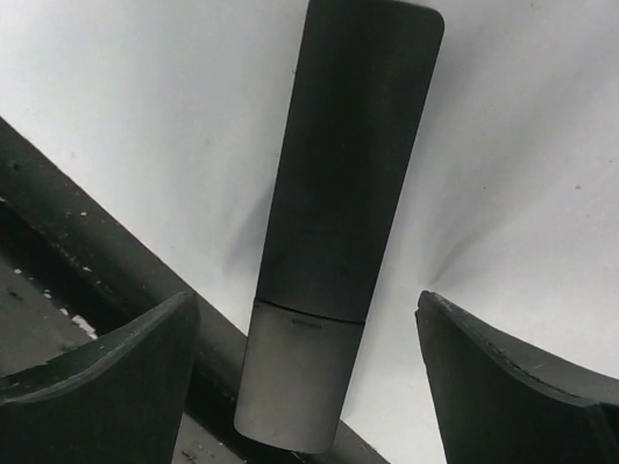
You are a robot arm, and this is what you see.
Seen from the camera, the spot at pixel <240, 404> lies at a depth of sixteen centimetres.
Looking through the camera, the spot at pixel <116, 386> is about nine centimetres away.
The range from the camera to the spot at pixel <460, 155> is fourteen centimetres.
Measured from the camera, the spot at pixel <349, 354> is fifteen centimetres away.
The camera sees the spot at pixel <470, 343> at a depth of ten centimetres.
